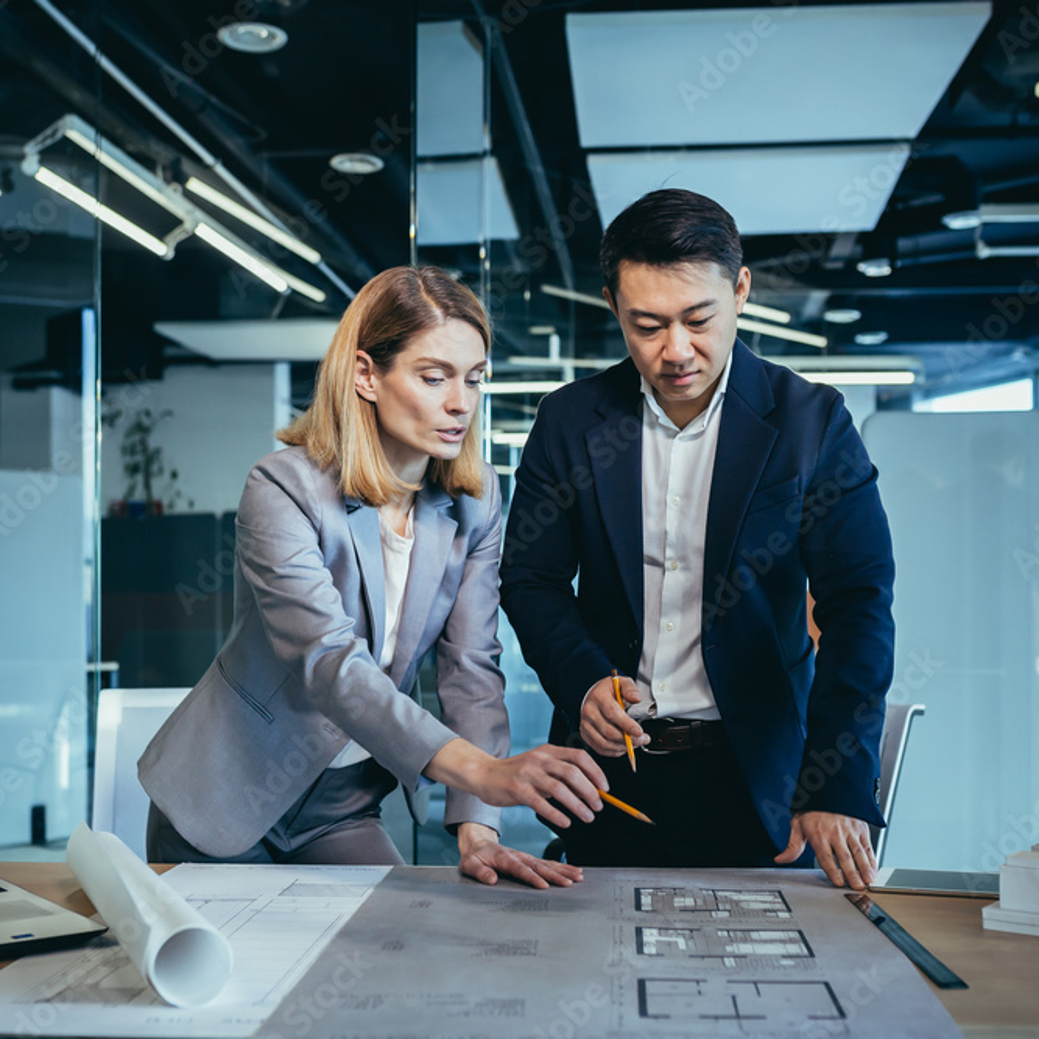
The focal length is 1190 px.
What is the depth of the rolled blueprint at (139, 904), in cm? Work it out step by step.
Opposite edges: (68, 841), (219, 993)
Real size: about 20.1 cm
Size in the image = sqrt((219 - 68)^2 + (993 - 841)^2) = 214 px
Distance = focal length * real size / size in the image = 1190 * 20.1 / 214 = 111.8 cm
